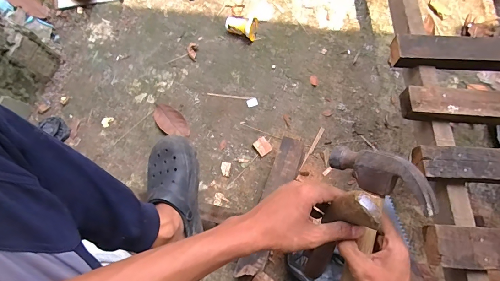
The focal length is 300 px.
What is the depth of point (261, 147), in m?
0.86
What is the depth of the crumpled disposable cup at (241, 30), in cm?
97.0
